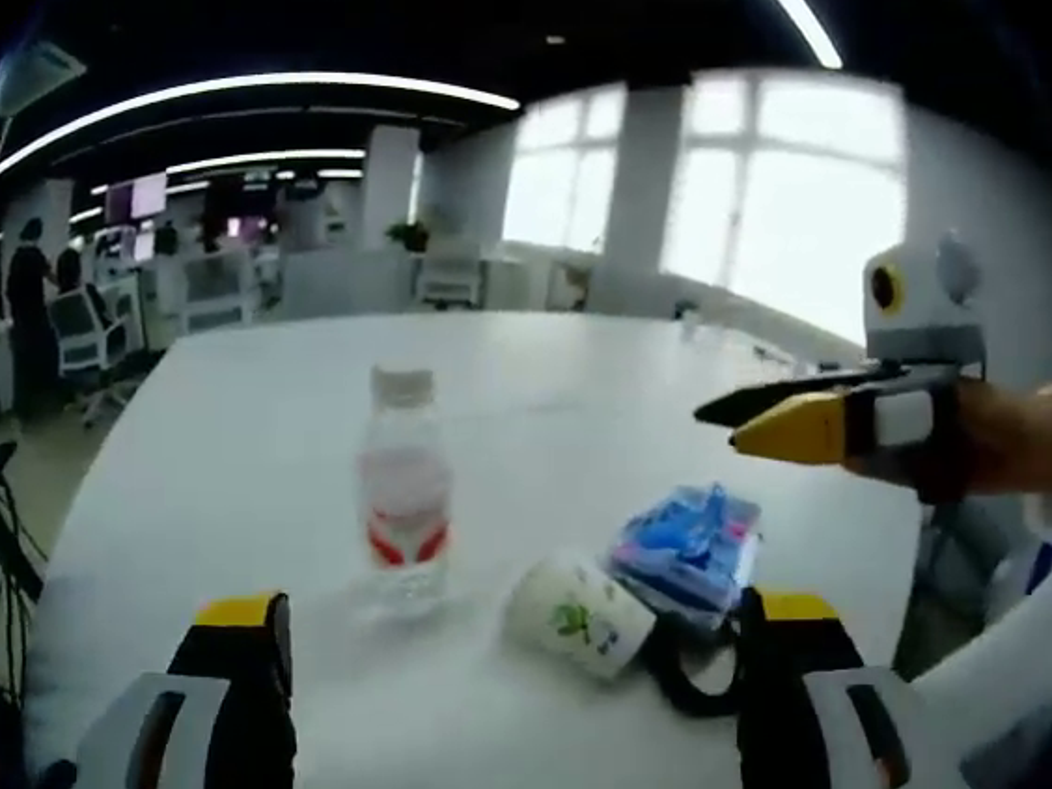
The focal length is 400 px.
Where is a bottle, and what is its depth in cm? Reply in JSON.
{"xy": [403, 463], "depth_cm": 19.2}
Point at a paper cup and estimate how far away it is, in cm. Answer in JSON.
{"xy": [566, 610], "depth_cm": 21.1}
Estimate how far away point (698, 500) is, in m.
0.390
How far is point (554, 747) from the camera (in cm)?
17.6
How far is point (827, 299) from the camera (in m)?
1.663
